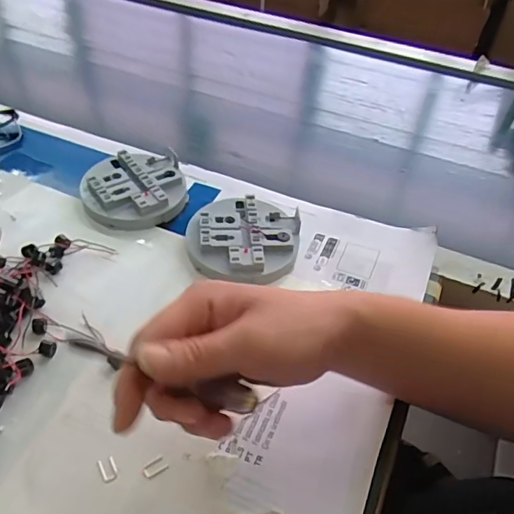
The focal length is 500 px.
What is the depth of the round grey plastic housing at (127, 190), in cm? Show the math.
Opposite edges: (79, 190), (187, 190)
Real span ~ 10.7 cm
Span in the image = 187 - 79 = 108 px
Distance = focal length * real span / span in the image = 500 * 10.7 / 108 = 49.5 cm
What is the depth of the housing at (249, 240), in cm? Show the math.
Opposite edges: (185, 240), (299, 240)
Real span ~ 10.5 cm
Span in the image = 299 - 185 = 114 px
Distance = focal length * real span / span in the image = 500 * 10.5 / 114 = 46.1 cm
